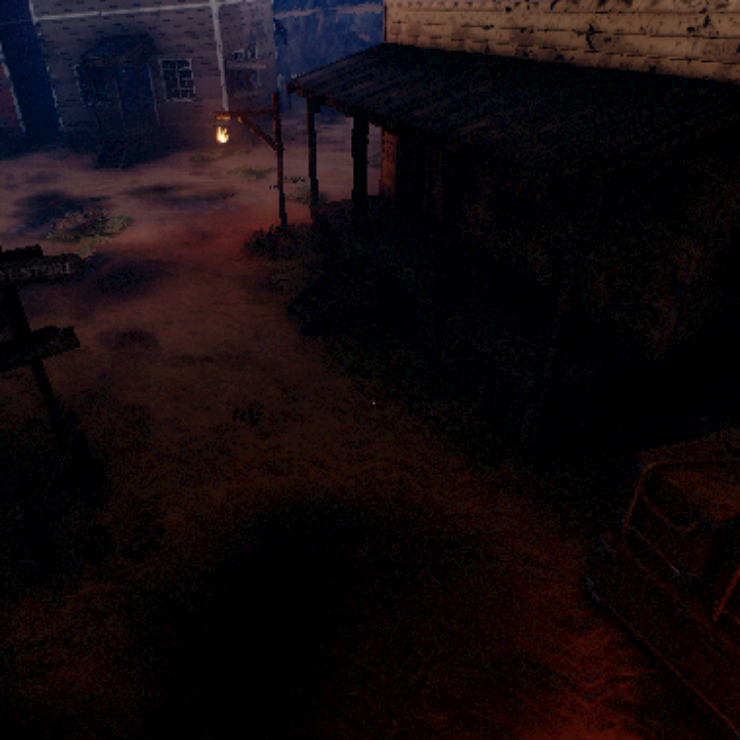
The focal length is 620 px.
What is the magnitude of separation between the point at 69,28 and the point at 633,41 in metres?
26.0

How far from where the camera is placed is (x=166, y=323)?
13083 mm

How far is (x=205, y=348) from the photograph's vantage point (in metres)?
12.0

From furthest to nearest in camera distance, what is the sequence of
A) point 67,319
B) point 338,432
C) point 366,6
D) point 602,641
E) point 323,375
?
point 366,6 → point 67,319 → point 323,375 → point 338,432 → point 602,641

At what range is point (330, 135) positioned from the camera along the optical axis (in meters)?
29.5

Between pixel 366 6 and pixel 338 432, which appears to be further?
pixel 366 6

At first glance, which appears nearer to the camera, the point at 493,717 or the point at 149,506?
the point at 493,717

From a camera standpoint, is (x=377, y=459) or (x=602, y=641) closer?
(x=602, y=641)

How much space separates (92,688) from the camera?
5497 millimetres

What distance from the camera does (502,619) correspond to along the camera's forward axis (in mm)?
6475

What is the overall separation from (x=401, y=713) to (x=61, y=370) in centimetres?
908

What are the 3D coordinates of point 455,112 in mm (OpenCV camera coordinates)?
(1104, -3502, 9738)

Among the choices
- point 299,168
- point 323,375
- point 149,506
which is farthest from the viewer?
point 299,168

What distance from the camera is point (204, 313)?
1347cm

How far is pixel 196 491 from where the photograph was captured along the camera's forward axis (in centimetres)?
824

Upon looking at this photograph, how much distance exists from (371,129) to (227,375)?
73.0 ft

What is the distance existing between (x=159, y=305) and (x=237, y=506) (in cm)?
735

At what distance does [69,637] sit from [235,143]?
26.3 m

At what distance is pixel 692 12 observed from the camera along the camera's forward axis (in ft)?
27.0

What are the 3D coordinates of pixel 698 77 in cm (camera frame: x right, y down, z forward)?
(360, -318, 825)

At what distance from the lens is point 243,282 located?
14988 mm

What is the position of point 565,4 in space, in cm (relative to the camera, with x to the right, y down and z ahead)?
(260, -495, 1014)

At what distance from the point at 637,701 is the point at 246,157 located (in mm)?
25108
